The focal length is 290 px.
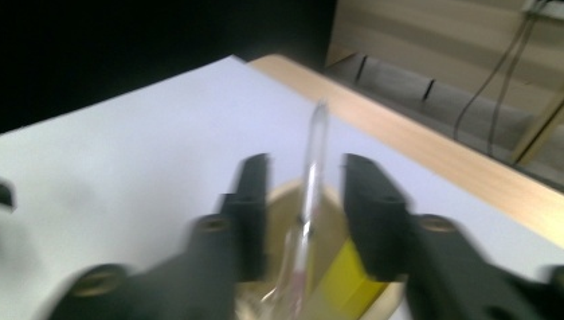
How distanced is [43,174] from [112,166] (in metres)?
0.072

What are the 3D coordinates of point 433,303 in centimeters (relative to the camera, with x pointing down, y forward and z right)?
(2.7, 5.4, 2.8)

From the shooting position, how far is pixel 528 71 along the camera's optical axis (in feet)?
3.610

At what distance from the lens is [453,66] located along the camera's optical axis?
1.268 m

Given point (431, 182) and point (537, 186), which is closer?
point (431, 182)

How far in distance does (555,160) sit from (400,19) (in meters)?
0.932

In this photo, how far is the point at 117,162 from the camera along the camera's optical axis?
0.334 metres

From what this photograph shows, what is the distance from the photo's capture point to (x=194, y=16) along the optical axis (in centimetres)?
77.6

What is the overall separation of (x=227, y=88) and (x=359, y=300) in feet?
1.296

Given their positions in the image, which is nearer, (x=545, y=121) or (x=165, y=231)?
(x=165, y=231)

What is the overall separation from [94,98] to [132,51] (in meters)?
0.144

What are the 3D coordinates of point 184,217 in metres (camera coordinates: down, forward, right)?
(0.055, 0.279, -0.094)

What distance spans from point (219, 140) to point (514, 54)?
1257 millimetres

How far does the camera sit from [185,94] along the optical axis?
442mm

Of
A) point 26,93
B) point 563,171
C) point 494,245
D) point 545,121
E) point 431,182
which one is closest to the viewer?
point 494,245

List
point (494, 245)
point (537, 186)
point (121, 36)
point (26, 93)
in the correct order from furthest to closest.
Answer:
point (121, 36)
point (26, 93)
point (537, 186)
point (494, 245)

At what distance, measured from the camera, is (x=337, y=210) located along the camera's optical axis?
16.1 cm

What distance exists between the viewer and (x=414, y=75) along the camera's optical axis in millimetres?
1865

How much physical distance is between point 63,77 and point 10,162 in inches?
14.75

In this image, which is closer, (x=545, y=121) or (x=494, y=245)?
(x=494, y=245)

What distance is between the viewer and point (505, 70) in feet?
3.751

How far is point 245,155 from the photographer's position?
34.3cm

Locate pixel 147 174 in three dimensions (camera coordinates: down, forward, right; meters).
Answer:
(0.016, 0.320, -0.149)
